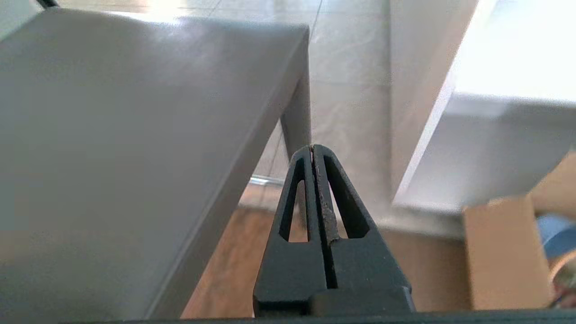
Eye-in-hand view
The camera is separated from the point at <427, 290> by 69.7 centimeters.
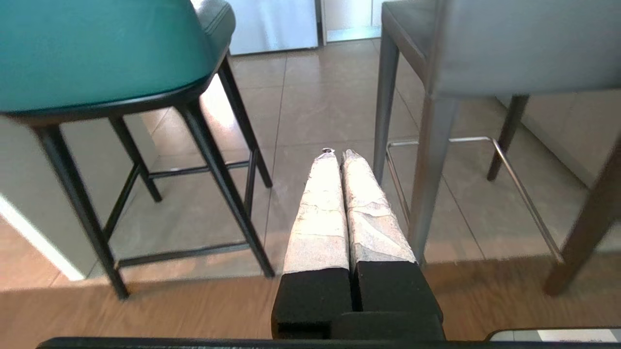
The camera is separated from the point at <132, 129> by 119.6 centimeters.
